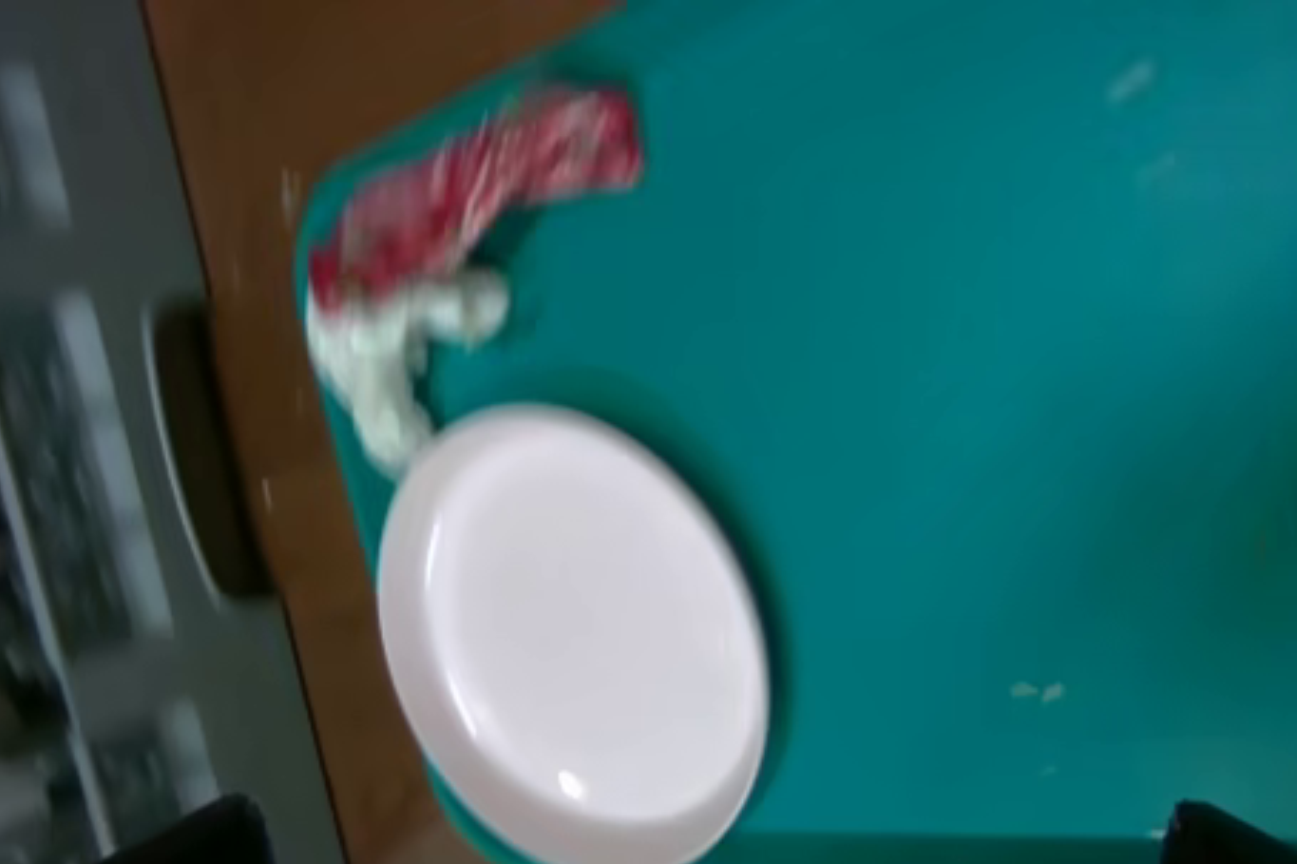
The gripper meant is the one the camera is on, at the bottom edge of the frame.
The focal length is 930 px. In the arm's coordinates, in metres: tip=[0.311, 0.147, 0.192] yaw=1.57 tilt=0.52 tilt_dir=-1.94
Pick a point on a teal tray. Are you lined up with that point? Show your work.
Teal tray: at (962, 303)
Going straight down, the gripper lands at: (1045, 477)
Offset right in the picture ≈ -0.028 m
Offset up in the picture ≈ 0.049 m
Picture right, in the arm's axes = (cos(yaw), sin(yaw)) = (cos(1.57), sin(1.57)) = (0.001, 1.000)
Picture up, in the arm's axes = (-sin(yaw), cos(yaw)) = (-1.000, 0.001)
Move = offset right × picture right + offset up × picture up = -0.028 × (0.001, 1.000) + 0.049 × (-1.000, 0.001) = (-0.049, -0.028) m
Target = tip + move = (0.311, 0.147) + (-0.049, -0.028) = (0.262, 0.119) m
Distance to move = √((-0.049)² + (-0.028)²) = 0.056 m
Lined up (within 0.02 m)? 0.056 ≥ 0.02, so no
